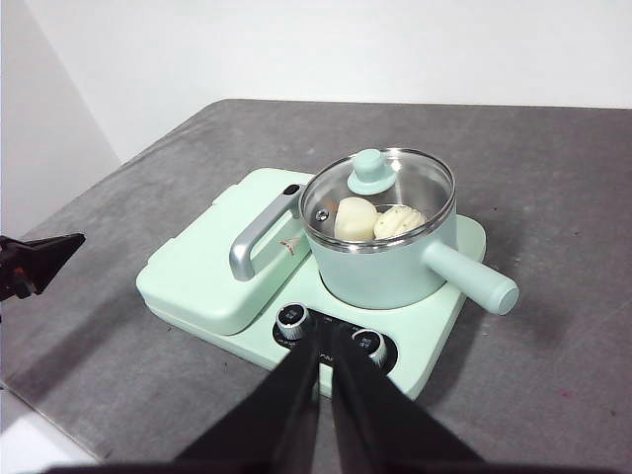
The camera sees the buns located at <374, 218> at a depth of 44.8 cm.
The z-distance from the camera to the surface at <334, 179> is 48.1 cm.
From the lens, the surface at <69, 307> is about 65.4 cm away.
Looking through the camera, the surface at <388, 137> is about 81.3 cm away.
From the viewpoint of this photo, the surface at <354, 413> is 8.3 cm away.
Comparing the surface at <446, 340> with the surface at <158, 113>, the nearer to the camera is the surface at <446, 340>.
